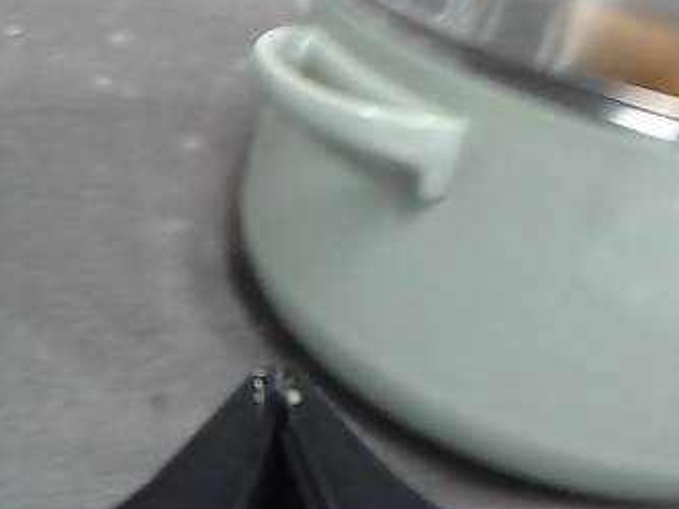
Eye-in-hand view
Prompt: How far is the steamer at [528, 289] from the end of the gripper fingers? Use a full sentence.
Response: The steamer at [528, 289] sits 5.7 in from the gripper's fingertips.

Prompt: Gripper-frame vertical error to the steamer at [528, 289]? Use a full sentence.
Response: The up/down move of the end effector in its own frame that lines it up with the steamer at [528, 289] is 1.6 in down.

